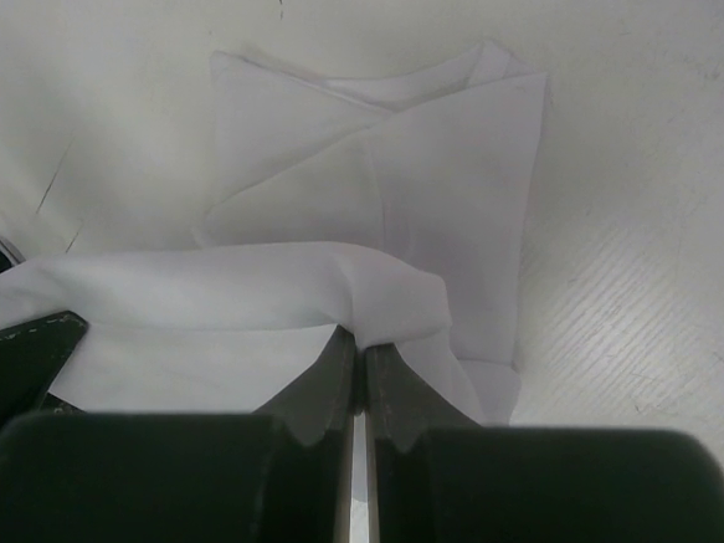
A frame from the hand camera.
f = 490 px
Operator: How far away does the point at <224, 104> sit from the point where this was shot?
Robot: 30.2cm.
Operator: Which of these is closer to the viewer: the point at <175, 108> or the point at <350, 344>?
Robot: The point at <350, 344>.
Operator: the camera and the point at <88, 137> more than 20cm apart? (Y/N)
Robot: Y.
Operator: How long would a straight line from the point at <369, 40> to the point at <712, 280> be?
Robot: 21.1cm.
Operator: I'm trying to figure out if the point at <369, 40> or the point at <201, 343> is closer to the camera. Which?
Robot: The point at <201, 343>.
